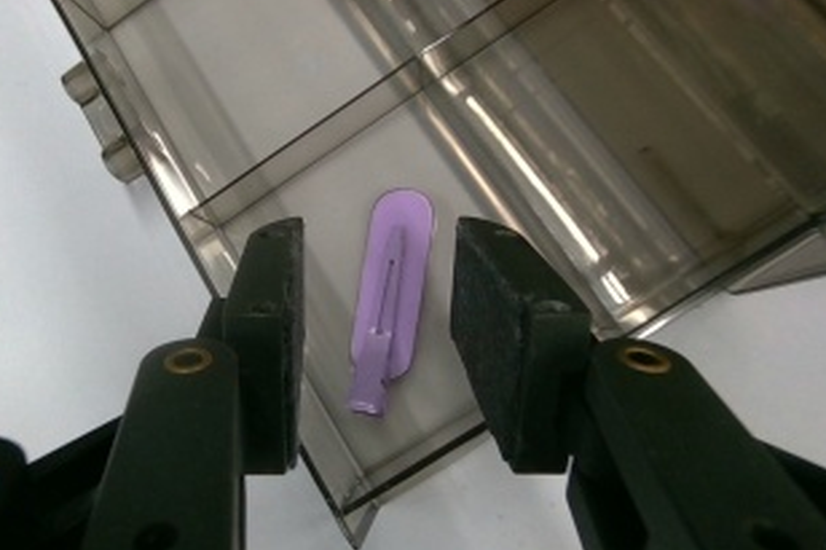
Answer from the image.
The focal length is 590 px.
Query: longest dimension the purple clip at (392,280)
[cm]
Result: 5.3 cm
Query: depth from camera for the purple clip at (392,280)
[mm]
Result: 138 mm
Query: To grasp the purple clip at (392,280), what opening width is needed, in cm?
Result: 1.4 cm
